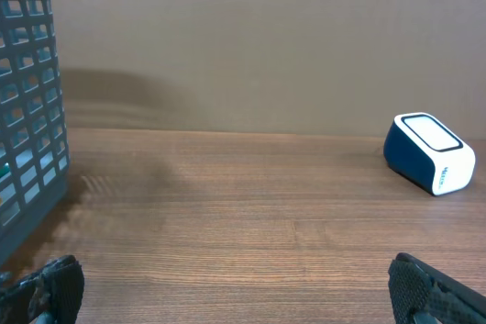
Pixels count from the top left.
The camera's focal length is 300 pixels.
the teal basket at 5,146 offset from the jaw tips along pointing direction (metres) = 0.17
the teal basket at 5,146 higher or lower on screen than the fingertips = higher
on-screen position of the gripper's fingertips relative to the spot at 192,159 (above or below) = below
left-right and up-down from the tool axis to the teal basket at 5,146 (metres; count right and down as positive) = -0.21, 0.03
